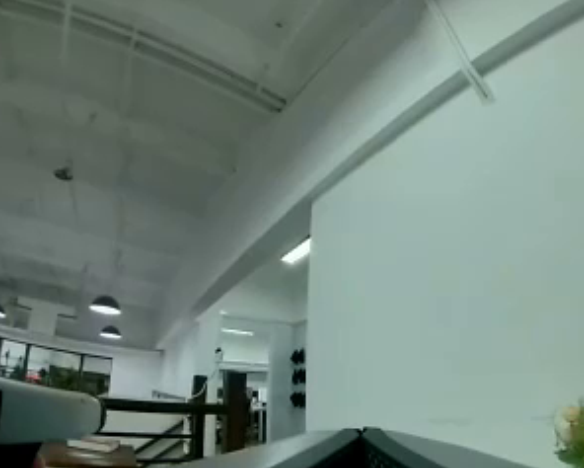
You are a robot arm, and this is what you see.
> In this picture, how far from the camera is the surface at (148, 95)?
2.78 metres.
> Which is nearer in depth, the surface at (324, 226) or the surface at (145, 135)?
The surface at (324, 226).
> How far back from the lens is the surface at (141, 232)?
4.87 metres.
> From where this photo was taken, how far away is the surface at (460, 192)?
0.80 metres.
